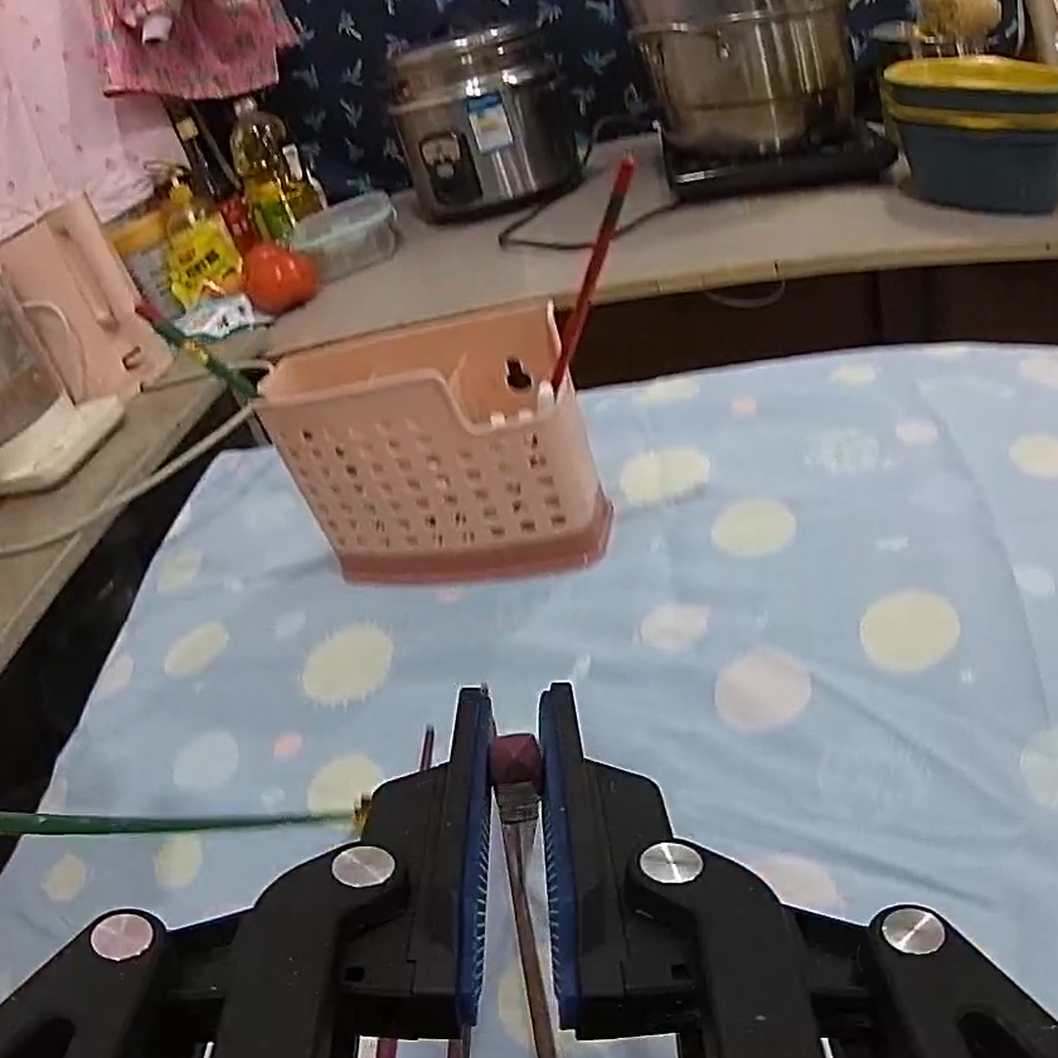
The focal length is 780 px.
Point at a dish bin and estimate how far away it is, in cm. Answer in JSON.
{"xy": [425, 451], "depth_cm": 43.6}
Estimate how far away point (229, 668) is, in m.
0.49
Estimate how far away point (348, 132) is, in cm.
127.6
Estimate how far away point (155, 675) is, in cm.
50.9
